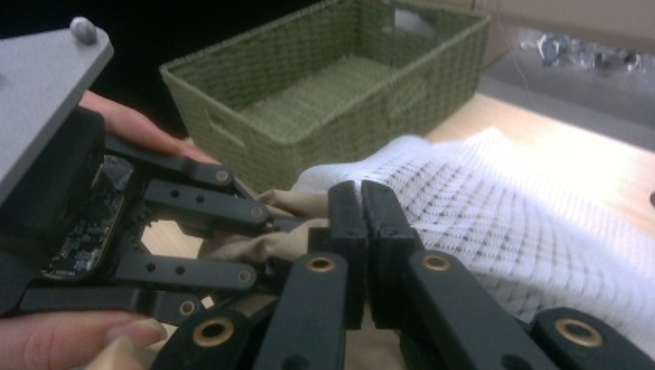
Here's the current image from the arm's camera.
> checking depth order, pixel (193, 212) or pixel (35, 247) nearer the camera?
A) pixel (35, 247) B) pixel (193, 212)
A) pixel (35, 247)
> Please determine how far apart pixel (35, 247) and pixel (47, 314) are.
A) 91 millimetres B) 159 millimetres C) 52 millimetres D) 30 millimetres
D) 30 millimetres
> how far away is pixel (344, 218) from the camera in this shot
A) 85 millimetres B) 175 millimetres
A) 85 millimetres
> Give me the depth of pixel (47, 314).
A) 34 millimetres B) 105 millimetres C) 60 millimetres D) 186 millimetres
B) 105 millimetres
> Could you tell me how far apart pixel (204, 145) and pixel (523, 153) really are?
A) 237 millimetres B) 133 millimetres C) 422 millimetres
C) 422 millimetres
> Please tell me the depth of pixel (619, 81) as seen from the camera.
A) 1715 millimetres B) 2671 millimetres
A) 1715 millimetres
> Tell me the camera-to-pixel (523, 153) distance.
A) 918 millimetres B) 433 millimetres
B) 433 millimetres
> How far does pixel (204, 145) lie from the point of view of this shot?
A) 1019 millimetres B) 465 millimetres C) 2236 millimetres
B) 465 millimetres
